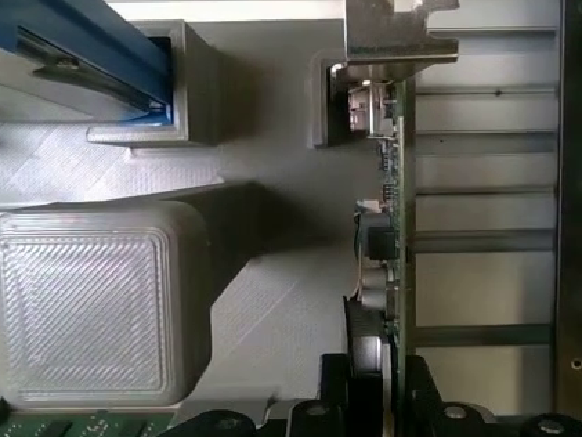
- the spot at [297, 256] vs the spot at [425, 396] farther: spot at [297, 256]
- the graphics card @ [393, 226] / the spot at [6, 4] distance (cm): 10
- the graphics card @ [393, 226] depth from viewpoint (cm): 14
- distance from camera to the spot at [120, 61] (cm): 14
